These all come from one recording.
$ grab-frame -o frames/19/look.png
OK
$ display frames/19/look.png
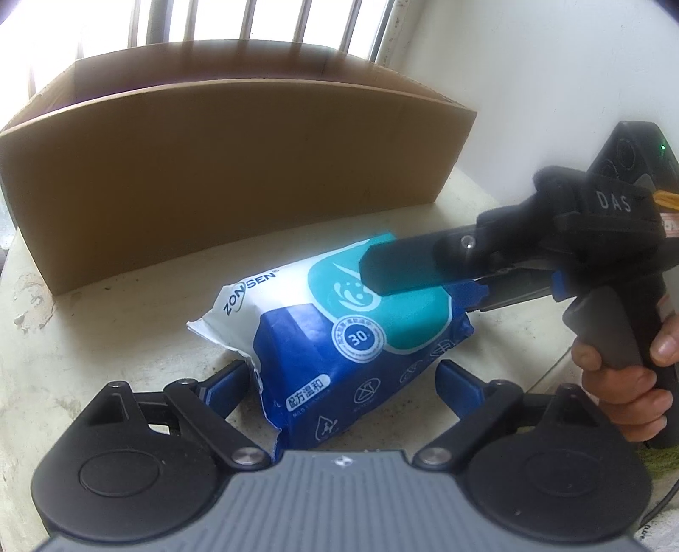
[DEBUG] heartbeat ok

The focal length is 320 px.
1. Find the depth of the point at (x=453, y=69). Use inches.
24 inches
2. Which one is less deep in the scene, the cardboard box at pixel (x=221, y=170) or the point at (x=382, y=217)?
the cardboard box at pixel (x=221, y=170)
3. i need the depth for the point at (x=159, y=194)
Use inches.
6 inches
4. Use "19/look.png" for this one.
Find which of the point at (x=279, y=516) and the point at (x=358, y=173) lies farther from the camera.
the point at (x=358, y=173)
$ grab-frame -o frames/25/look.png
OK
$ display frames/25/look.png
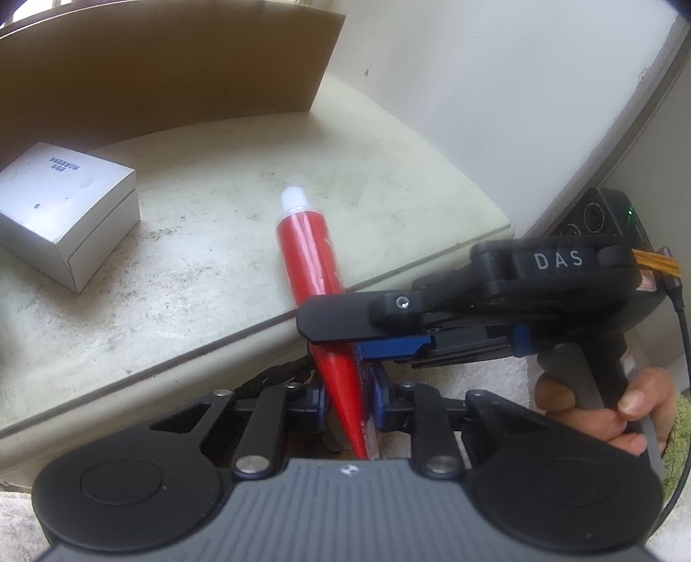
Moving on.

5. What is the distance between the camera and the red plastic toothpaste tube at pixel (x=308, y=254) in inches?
5 inches
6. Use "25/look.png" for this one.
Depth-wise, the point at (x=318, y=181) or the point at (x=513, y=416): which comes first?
the point at (x=513, y=416)
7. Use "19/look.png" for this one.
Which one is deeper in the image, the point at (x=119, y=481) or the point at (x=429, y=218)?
the point at (x=429, y=218)
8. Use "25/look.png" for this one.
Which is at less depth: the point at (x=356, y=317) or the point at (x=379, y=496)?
the point at (x=379, y=496)
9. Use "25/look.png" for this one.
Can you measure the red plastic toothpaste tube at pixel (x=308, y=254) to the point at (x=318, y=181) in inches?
3 inches
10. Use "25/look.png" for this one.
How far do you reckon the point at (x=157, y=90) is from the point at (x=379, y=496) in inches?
8 inches
